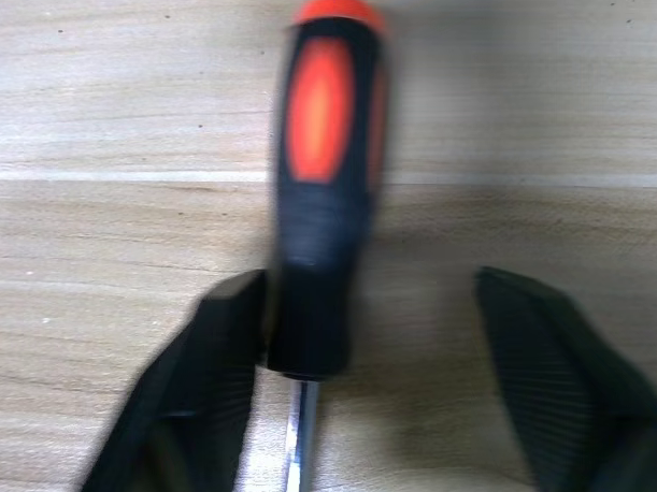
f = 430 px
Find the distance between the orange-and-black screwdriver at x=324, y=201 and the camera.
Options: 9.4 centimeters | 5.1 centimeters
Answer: 9.4 centimeters
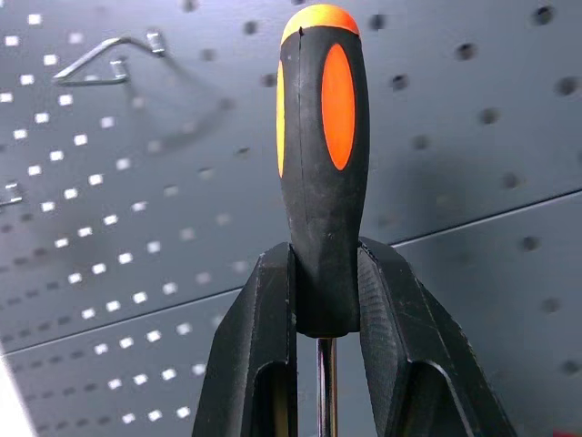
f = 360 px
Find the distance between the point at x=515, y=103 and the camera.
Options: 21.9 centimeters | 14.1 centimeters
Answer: 14.1 centimeters
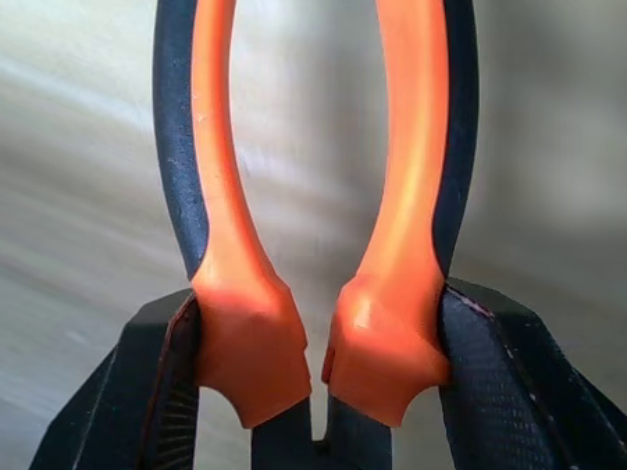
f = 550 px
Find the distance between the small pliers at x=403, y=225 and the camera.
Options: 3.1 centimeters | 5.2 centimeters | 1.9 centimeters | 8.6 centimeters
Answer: 8.6 centimeters
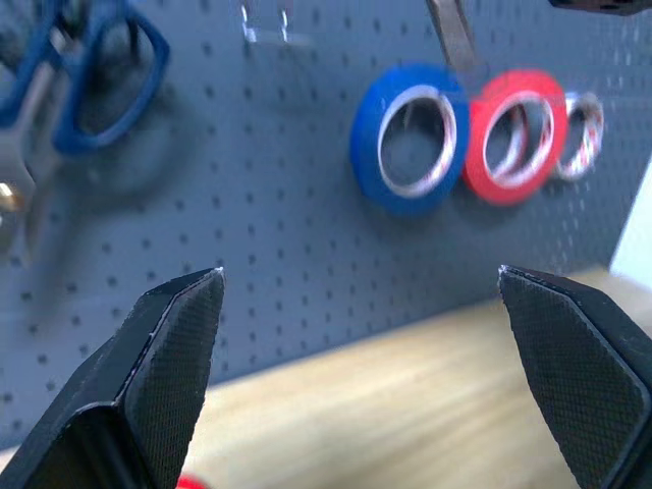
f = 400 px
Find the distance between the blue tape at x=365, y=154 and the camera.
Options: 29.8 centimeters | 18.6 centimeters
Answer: 29.8 centimeters
